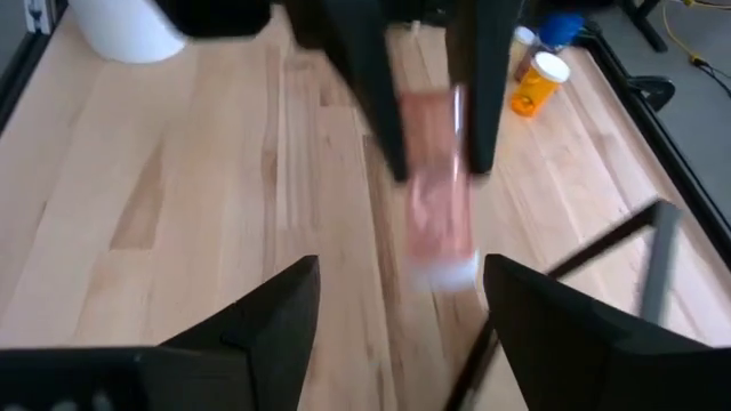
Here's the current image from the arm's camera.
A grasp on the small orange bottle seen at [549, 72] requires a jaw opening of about 39 millimetres.
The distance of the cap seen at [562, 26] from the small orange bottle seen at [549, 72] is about 73 millimetres.
